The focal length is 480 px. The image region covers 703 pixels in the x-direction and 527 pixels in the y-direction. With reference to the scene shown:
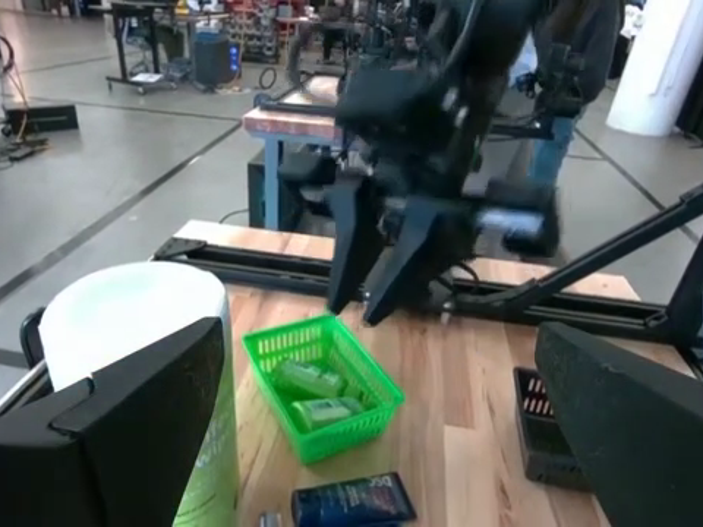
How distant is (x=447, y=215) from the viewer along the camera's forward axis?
0.880ft

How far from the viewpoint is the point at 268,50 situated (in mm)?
5373

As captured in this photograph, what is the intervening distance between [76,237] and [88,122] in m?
2.549

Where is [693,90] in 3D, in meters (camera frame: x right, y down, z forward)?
(3.392, -1.722, 4.777)

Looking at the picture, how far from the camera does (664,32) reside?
4411 mm

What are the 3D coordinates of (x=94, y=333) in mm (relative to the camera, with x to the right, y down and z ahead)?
(-143, 39, 258)

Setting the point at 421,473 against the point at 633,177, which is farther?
the point at 633,177

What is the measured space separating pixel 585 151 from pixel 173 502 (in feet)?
17.499

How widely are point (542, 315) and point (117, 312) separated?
571mm

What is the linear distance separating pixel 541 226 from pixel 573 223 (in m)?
3.228

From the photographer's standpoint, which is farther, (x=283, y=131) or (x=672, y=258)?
(x=672, y=258)

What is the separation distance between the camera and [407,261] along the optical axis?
27.3 centimetres

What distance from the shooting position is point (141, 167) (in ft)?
12.366

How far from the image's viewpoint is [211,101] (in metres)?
5.426

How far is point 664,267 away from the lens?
2749mm

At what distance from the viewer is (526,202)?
249 mm

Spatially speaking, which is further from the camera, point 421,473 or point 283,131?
point 283,131

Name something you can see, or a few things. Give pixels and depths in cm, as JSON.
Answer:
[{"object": "green tray", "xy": [317, 384], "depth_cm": 49.8}]
